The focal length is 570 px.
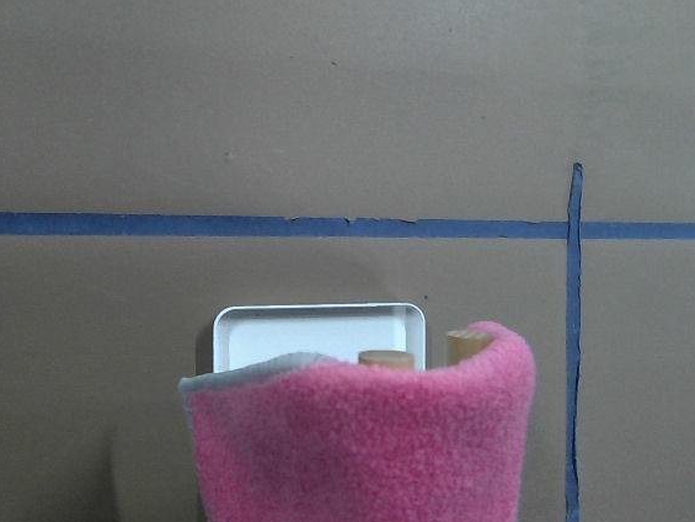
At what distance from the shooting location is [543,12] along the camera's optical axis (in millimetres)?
325

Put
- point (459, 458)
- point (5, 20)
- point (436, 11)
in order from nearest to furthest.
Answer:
point (459, 458) → point (5, 20) → point (436, 11)

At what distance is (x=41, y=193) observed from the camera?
24.7 centimetres

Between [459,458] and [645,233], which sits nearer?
[459,458]

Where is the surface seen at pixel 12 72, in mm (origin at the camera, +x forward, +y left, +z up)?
(244, 144, 82)

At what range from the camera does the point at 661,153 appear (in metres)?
0.35

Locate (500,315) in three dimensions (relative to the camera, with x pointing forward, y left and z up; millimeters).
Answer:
(317, -84, -30)

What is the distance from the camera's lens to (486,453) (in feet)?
0.53

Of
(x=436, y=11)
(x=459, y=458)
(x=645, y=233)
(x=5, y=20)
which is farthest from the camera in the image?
(x=645, y=233)

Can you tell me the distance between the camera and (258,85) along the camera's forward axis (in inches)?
10.90

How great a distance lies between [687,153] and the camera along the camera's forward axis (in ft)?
1.17

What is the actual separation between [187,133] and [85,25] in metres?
0.06

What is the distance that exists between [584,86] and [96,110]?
0.26 meters

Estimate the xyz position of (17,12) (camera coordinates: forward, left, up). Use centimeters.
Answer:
(24.5, 14.2, 10.7)

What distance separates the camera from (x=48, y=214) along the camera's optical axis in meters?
0.25

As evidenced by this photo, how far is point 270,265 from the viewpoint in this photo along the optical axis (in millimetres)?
278

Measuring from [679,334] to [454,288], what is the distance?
0.16m

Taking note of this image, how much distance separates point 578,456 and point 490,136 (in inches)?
7.51

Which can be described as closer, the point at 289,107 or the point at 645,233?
the point at 289,107

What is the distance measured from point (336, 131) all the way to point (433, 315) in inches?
4.27

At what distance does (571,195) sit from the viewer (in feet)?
1.09

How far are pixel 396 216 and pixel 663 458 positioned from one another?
22.8 centimetres

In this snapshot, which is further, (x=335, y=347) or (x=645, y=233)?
(x=645, y=233)
